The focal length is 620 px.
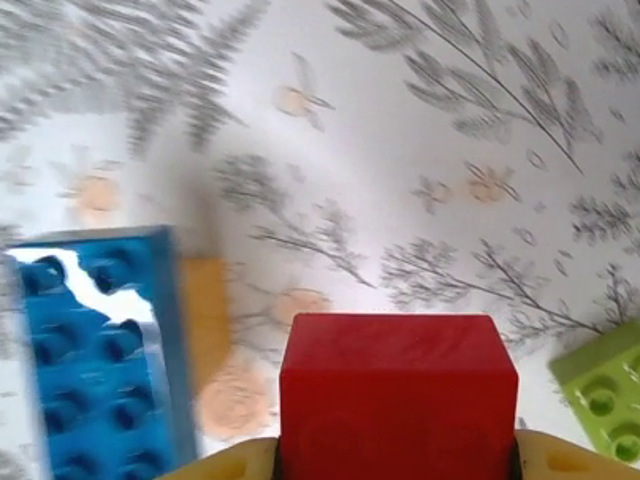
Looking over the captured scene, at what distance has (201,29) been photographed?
0.19m

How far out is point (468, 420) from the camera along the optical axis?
81 millimetres

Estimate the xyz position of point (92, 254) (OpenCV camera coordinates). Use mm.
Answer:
(-49, 3, 140)

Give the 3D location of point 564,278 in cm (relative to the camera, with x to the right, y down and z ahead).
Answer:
(7.6, 1.2, 18.6)

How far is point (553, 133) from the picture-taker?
0.18 m

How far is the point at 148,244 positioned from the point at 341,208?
67mm

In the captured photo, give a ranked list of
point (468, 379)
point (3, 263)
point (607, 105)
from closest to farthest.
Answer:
point (468, 379), point (607, 105), point (3, 263)

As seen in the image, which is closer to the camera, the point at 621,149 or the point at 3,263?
the point at 621,149

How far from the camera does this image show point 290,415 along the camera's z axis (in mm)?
84

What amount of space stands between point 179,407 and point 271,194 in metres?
0.07

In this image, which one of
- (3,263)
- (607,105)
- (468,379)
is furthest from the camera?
(3,263)

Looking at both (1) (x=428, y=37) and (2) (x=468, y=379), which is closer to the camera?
(2) (x=468, y=379)

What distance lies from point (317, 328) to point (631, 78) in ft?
0.44

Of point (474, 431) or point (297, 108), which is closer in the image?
point (474, 431)

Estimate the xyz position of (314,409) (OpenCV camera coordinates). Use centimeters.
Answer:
(-0.1, 2.2, 8.3)

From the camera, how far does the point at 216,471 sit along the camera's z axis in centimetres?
8.2

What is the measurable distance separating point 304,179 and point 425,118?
0.134 feet

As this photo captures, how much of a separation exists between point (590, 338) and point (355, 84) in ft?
0.35

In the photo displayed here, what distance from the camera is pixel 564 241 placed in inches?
7.23

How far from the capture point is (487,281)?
0.19 metres

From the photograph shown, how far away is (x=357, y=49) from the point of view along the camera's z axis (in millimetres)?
182

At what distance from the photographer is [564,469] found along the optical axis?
3.03 inches

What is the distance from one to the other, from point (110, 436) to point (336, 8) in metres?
0.13
